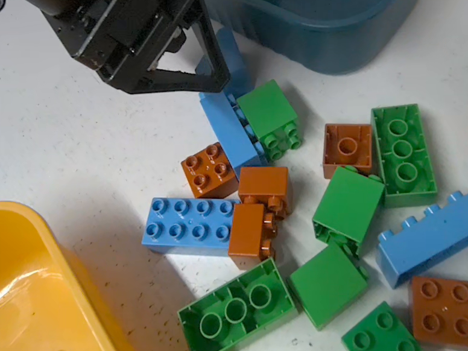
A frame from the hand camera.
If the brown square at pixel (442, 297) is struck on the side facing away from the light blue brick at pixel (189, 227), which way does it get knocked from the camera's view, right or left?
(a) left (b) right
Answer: a
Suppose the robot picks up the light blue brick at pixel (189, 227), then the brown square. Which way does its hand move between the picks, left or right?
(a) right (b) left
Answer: a
